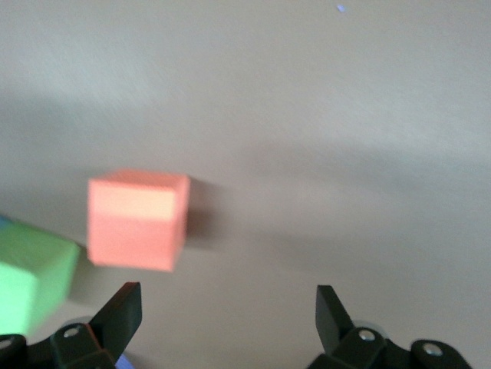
the orange block at pixel (x=136, y=219) relative to gripper (centimeters; positive means right and down and forward) = (-6.9, -3.5, 5.2)
gripper advance to level with the green block at pixel (x=31, y=280) (centimeters) = 5.6
gripper lateral delta to the green block at pixel (x=31, y=280) (centimeters; positive means right) = -15.2
